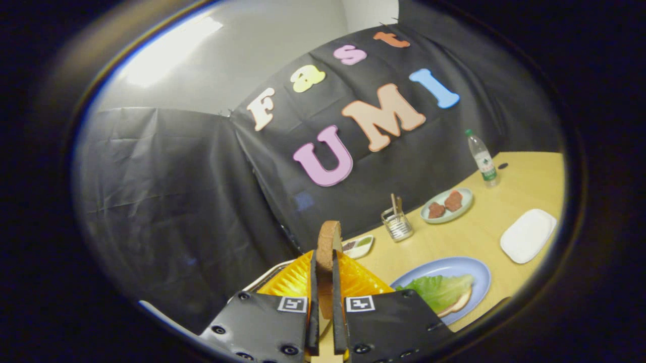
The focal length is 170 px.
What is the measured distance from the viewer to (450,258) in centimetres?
22.9

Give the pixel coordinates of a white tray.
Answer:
(528, 235)

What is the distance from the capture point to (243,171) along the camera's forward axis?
3.338 ft

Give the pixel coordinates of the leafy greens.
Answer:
(440,290)

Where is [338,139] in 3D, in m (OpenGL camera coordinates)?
(0.062, 0.306, -0.872)

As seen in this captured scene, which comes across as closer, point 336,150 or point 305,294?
point 305,294

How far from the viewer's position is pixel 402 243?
47.0 centimetres

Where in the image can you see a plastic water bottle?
[482,159]

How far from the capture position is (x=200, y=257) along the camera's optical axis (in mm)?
489

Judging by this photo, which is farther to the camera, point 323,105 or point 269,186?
point 269,186

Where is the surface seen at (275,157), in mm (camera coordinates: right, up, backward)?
(-340, 236, -1043)

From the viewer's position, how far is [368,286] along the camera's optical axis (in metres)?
0.082

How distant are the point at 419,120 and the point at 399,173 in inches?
13.51

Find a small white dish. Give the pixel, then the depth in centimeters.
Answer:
[359, 247], 59.5 centimeters

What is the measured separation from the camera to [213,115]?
102.9 centimetres

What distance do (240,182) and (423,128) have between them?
3.650ft

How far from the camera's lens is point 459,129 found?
0.610 metres

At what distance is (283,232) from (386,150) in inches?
32.05

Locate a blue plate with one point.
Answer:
[477, 269]

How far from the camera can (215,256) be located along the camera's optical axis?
0.556 metres

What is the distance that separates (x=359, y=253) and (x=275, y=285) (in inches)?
20.65

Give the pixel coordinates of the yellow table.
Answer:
[525, 181]

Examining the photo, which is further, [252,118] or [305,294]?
[252,118]
